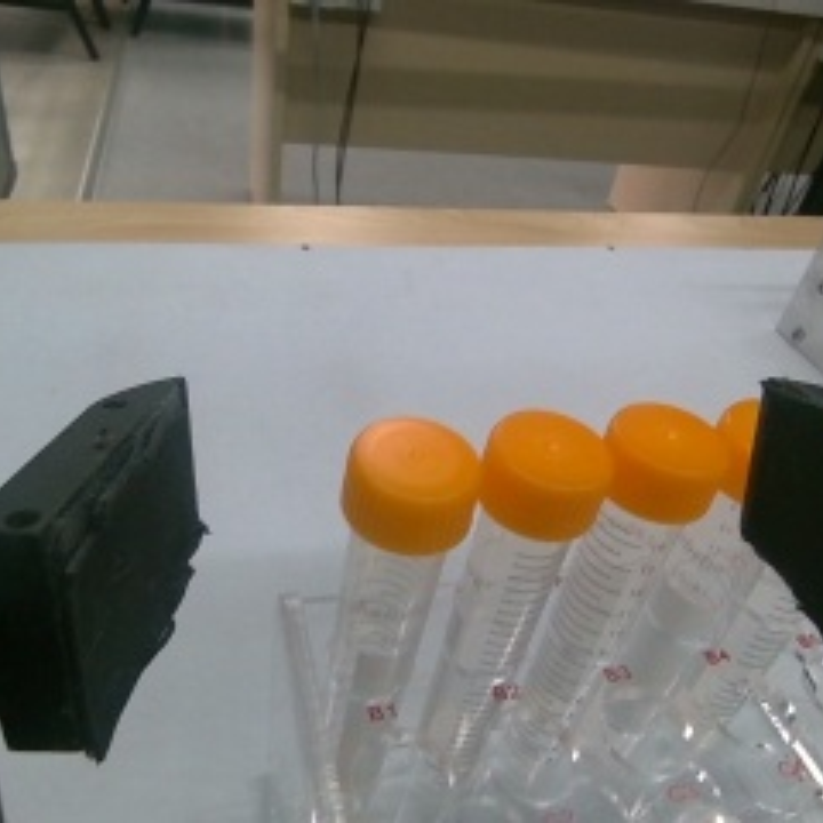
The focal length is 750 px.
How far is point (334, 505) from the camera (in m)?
0.272
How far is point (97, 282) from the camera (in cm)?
36.9
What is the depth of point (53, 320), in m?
0.338
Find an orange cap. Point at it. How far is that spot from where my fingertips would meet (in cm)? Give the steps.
Where the fingertips would meet: pixel (459, 424), depth ~ 11.2 cm
Orange cap: pixel (413, 471), depth ~ 11.0 cm
Forward = object depth - fingertip depth = 11.0 - 11.2 = -0.2 cm
Right of the fingertips ~ -0.7 cm
Down from the fingertips ~ 0.7 cm
Total distance = sqrt(forward**2 + right**2 + down**2) = sqrt((-0.2)**2 + (-0.7)**2 + 0.7**2) = 1.0 cm
